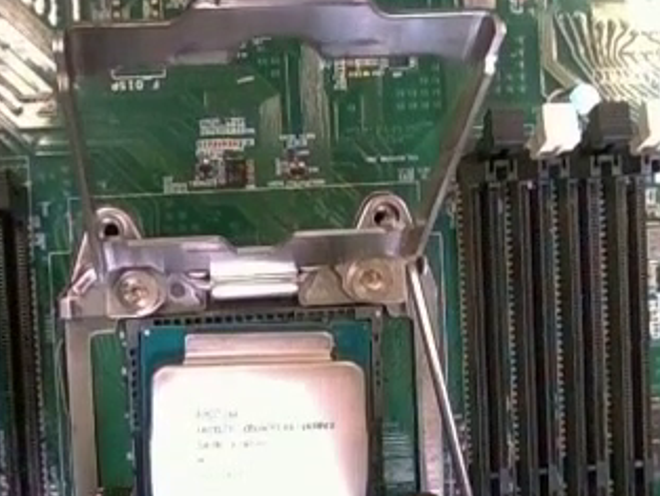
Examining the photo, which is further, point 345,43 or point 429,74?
point 429,74

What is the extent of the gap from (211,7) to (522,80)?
0.303 feet

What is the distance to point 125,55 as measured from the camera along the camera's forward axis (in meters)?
0.112

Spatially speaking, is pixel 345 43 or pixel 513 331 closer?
pixel 345 43

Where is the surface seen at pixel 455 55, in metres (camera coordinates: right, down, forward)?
(0.017, -0.027, 0.123)

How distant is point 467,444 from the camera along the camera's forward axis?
0.573 ft

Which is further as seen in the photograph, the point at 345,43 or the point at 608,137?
the point at 608,137

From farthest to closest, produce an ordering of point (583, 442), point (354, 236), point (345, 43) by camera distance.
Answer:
point (583, 442) > point (354, 236) > point (345, 43)

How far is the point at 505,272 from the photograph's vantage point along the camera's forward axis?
176 millimetres

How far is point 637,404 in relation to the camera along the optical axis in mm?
181

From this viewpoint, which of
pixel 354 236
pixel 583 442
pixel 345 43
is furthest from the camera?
pixel 583 442

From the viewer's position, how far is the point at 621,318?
0.592ft

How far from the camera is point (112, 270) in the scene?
15.6 centimetres

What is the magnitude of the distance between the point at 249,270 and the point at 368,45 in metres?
0.056

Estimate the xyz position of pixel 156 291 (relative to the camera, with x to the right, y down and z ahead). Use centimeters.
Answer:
(-3.4, 0.8, 15.8)

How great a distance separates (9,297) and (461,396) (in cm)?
9.4

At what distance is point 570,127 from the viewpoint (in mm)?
162

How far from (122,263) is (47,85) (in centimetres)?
4.0

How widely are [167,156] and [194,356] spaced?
4.1cm

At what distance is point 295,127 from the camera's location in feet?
0.560

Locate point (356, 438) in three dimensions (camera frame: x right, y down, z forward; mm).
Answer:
(5, 38, 164)

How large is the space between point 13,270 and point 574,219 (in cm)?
11.4

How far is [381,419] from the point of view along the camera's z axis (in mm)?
170
